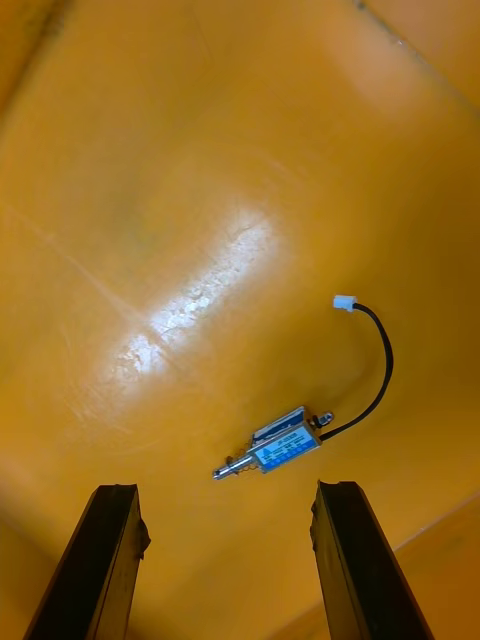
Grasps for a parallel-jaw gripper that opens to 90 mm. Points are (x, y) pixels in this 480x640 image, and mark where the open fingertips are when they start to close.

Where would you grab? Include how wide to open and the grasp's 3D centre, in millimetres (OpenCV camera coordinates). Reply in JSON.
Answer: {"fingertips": [[261, 404], [307, 467]], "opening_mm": 36, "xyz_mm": [24, 56, 176]}

